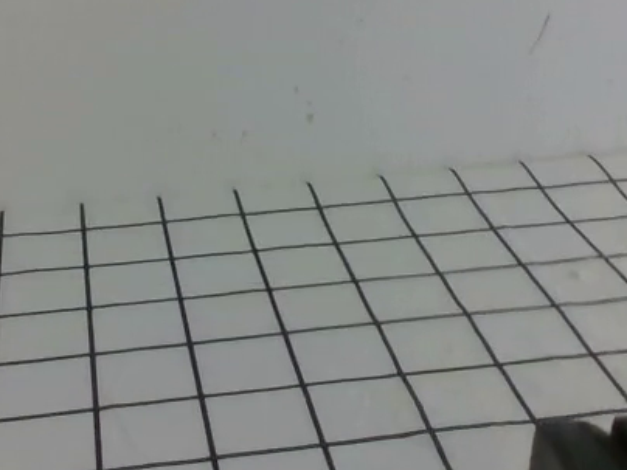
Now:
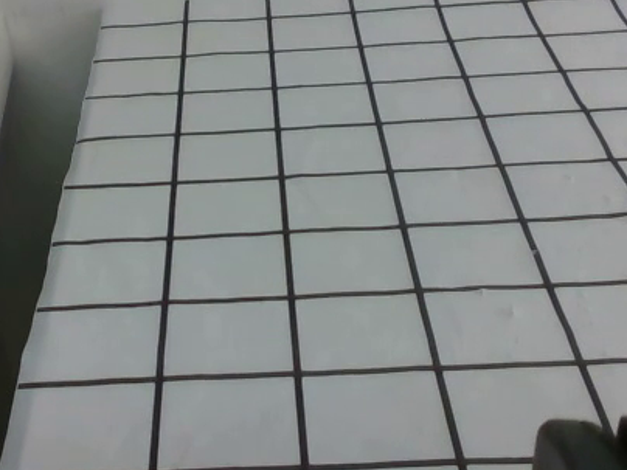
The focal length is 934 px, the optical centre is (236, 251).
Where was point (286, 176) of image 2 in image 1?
[100, 407]
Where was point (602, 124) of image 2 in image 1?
[392, 337]
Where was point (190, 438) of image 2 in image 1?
out of view
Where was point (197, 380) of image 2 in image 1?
out of view
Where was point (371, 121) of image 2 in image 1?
[183, 341]
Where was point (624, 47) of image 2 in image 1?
[408, 254]
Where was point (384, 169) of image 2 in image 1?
[195, 395]
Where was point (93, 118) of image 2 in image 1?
out of view
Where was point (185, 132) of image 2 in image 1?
out of view
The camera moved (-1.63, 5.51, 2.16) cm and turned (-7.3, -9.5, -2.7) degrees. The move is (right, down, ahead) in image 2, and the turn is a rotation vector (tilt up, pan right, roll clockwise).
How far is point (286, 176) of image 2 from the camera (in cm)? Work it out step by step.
Match in image 1: (100, 407)
Lens distortion: small
With the camera's turn undone = (100, 407) rotated by (7.3, 9.5, 2.7) degrees = (252, 283)
Disparity in y = 283 − 176 = 107 px
Pixels from centre = 283 − 251 = 32 px
Depth = (focal length × move down − pixels from centre × move ahead) ÷ disparity = (934 × 5.51 − 32 × 2.16) ÷ 107 = (5146.34 − 69.12) ÷ 107 = 5077.22 ÷ 107 = 47.5 cm
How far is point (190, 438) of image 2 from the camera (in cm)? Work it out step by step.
Match in image 1: out of view, so can't triangulate
Depth by eye ≈ 34.6 cm
